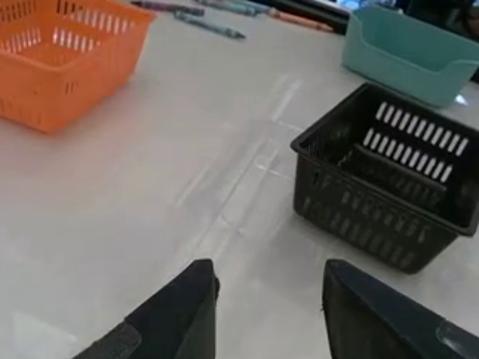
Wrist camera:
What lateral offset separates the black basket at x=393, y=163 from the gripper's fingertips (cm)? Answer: right 12.9
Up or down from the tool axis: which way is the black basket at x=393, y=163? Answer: down
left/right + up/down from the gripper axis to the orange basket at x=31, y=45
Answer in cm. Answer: left 18.1 and up 4.1
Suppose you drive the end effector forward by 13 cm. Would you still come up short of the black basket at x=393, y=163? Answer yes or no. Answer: yes
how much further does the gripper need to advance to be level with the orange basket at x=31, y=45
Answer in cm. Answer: 34.3
